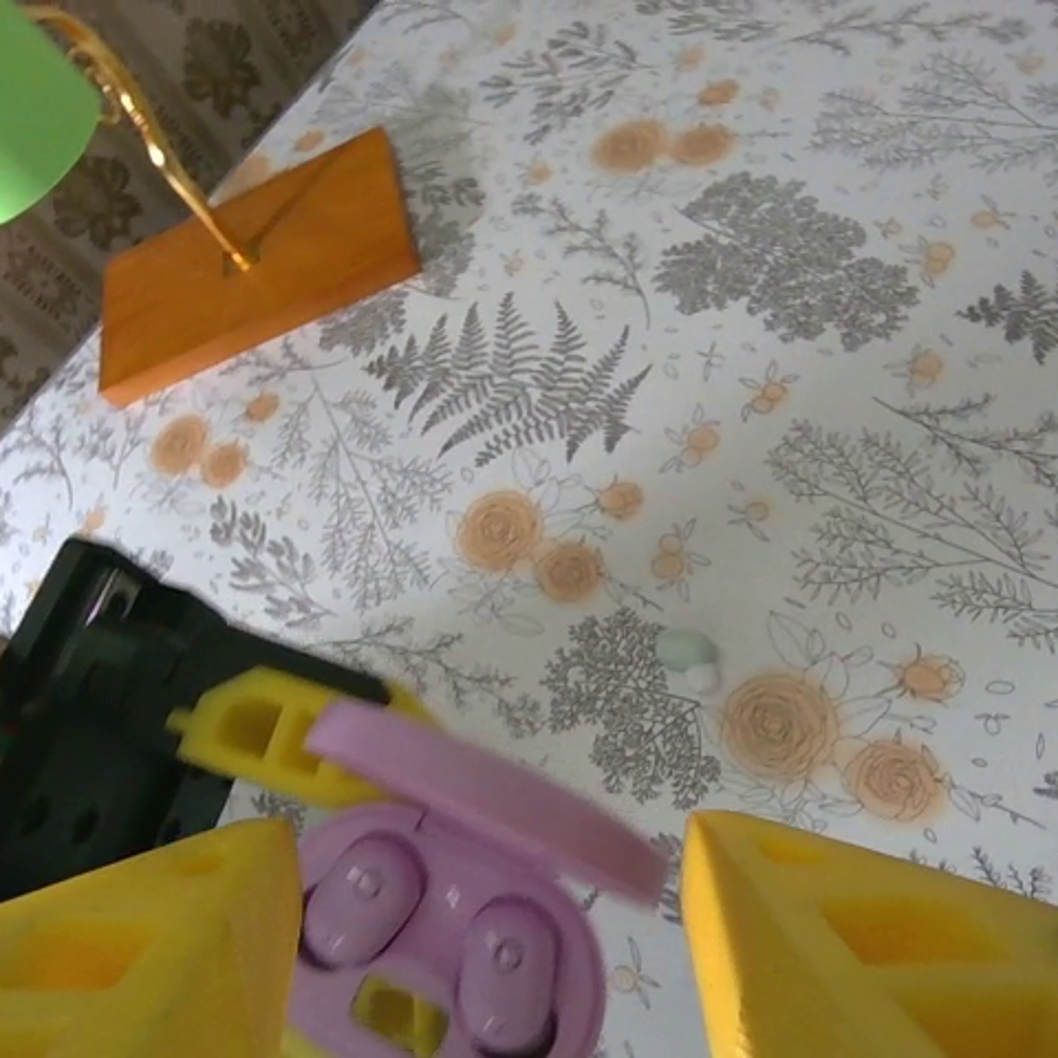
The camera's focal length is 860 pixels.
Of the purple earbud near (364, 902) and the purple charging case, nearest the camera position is the purple charging case.
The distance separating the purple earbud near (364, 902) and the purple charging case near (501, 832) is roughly 1.4 in.
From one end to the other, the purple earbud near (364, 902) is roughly 0.9 in.
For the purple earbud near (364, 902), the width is 0.6 in.
